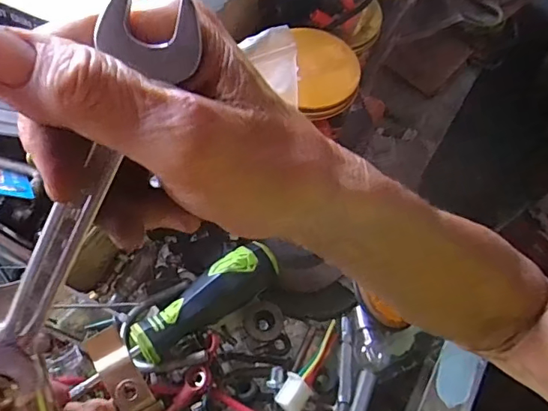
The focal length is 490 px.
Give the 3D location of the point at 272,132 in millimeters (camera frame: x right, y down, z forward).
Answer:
(-1, -22, 146)

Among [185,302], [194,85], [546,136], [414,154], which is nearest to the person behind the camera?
[194,85]

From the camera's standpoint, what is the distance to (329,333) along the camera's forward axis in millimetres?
345

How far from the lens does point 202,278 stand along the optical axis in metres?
0.323

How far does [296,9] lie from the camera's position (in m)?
0.459

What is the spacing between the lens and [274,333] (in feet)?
1.114

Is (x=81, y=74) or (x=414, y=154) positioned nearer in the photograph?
(x=81, y=74)

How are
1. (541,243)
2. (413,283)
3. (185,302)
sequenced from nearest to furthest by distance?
(413,283), (185,302), (541,243)

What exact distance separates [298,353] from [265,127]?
0.776ft

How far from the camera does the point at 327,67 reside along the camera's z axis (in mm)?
399

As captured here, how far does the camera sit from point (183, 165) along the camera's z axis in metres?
0.133

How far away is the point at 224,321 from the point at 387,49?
16.82 inches

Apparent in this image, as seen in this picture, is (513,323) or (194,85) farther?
(513,323)

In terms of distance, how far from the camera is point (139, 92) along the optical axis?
5.07 inches

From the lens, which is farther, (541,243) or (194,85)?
(541,243)

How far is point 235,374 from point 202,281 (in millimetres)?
69

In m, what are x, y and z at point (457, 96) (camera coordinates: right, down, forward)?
(0.221, -0.133, 0.627)

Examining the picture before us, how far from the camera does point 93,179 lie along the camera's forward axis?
5.80 inches

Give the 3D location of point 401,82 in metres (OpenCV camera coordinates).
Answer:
(0.155, -0.152, 0.629)

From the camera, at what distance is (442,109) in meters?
0.616

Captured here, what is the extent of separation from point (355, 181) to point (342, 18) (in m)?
0.312

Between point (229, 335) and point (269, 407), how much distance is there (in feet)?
0.177

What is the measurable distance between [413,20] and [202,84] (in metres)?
0.555
